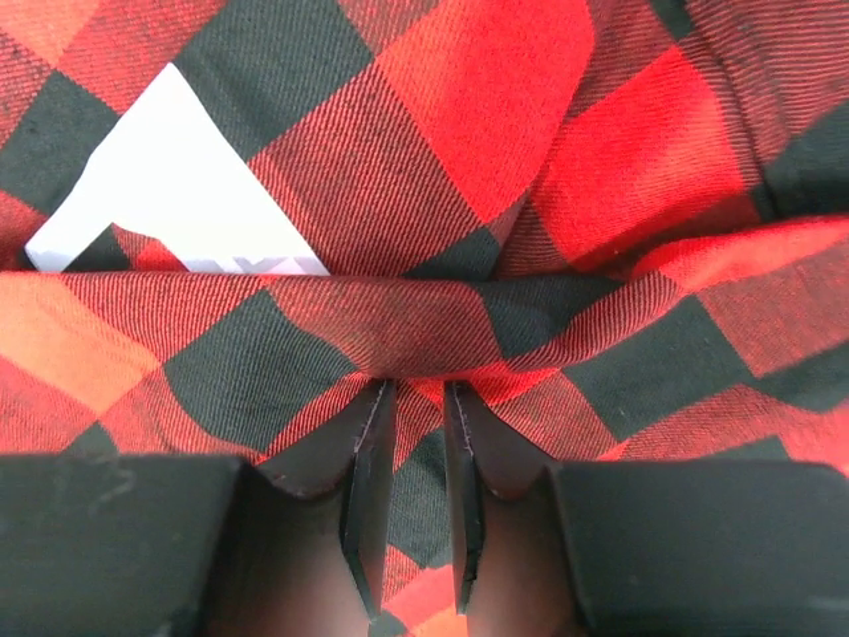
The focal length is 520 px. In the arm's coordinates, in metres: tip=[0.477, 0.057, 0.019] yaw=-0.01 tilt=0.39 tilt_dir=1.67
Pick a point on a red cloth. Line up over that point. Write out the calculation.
Red cloth: pixel (438, 133)
Where the gripper would land: (416, 380)
Offset right in the picture ≈ 0.005 m
Offset up in the picture ≈ 0.069 m
Picture right, in the arm's axes = (cos(yaw), sin(yaw)) = (cos(-0.01), sin(-0.01)) = (1.000, -0.010)
Picture up, in the arm's axes = (-sin(yaw), cos(yaw)) = (0.010, 1.000)
Move = offset right × picture right + offset up × picture up = 0.005 × (1.000, -0.010) + 0.069 × (0.010, 1.000) = (0.006, 0.069) m
Goal = tip + move = (0.477, 0.057) + (0.006, 0.069) = (0.483, 0.126) m
Length of the move = √(0.006² + 0.069²) = 0.069 m
Lined up before moving (within 0.02 m)? 0.069 ≥ 0.02, so no
